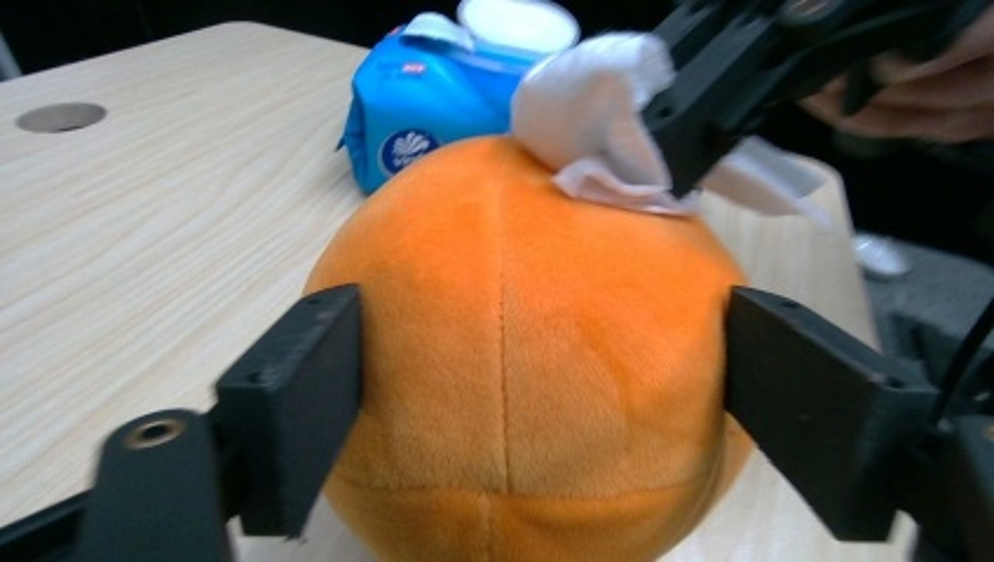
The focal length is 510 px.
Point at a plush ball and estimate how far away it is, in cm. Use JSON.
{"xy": [547, 446], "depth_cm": 7.7}
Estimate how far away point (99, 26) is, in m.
1.416
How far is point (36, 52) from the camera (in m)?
1.548
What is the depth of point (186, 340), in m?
0.213
